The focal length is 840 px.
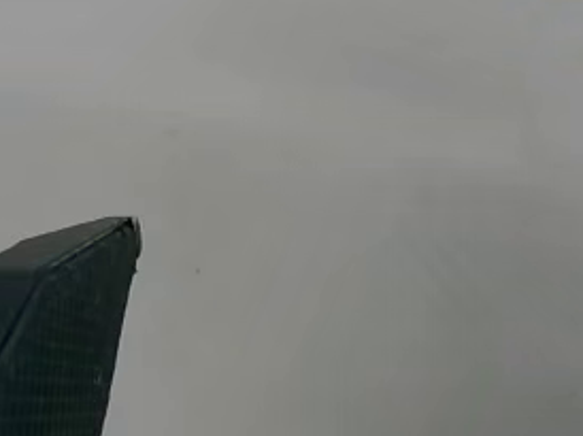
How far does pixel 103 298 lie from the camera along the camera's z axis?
93 millimetres

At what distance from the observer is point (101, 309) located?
9.2 cm

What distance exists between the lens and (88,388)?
0.281ft

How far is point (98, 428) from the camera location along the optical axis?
3.54 inches
